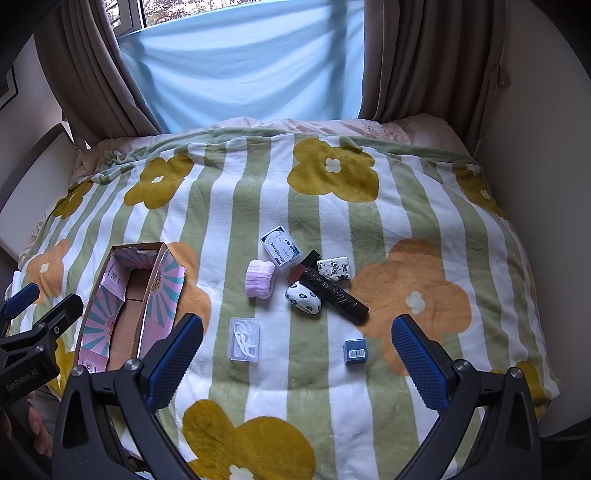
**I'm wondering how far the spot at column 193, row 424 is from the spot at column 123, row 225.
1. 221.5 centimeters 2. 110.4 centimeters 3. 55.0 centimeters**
3

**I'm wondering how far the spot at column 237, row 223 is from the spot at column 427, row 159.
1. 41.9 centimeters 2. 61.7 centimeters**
2

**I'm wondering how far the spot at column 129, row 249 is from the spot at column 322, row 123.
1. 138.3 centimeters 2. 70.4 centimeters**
2

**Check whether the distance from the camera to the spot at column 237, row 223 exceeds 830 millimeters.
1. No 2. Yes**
1

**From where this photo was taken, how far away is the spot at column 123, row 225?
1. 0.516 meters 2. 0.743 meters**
1

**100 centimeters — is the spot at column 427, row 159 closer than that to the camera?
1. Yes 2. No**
1

